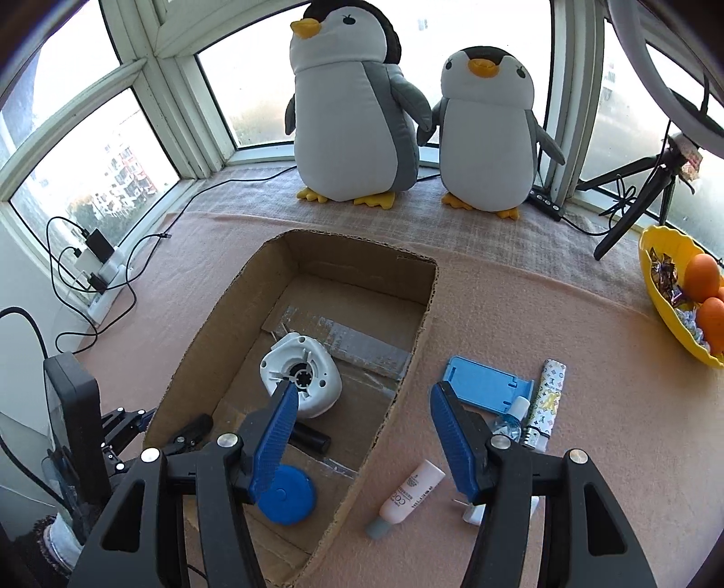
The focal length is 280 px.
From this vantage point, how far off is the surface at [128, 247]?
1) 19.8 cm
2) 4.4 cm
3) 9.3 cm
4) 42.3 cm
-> 4) 42.3 cm
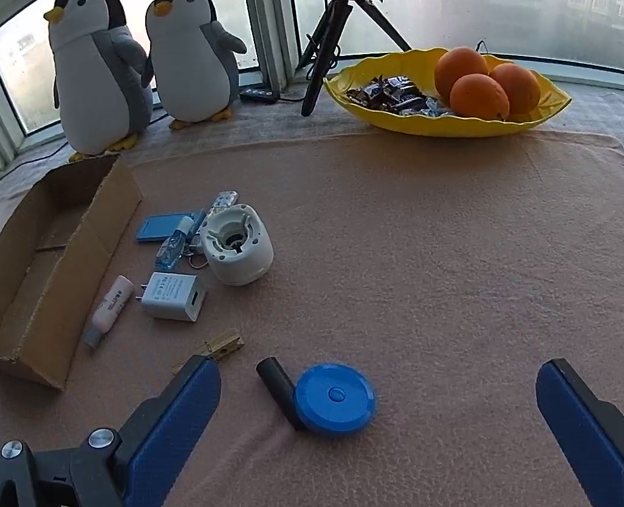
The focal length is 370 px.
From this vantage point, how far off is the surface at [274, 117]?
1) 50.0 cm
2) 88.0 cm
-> 1) 50.0 cm
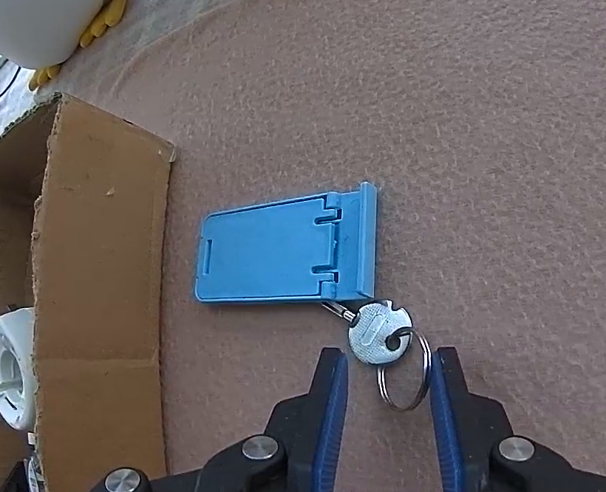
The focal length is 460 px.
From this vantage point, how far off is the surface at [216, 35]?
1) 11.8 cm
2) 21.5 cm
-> 2) 21.5 cm
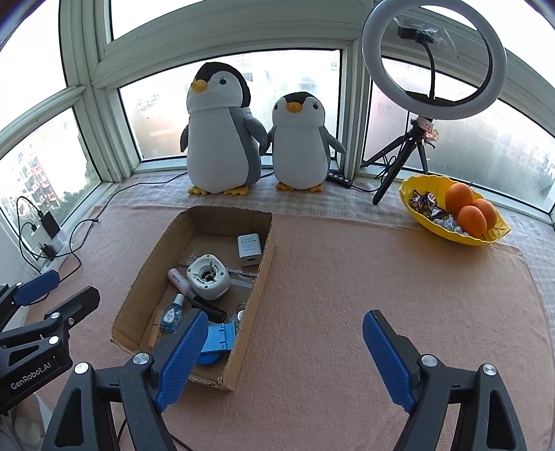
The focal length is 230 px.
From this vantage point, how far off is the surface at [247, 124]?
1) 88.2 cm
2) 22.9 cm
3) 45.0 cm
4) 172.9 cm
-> 3) 45.0 cm
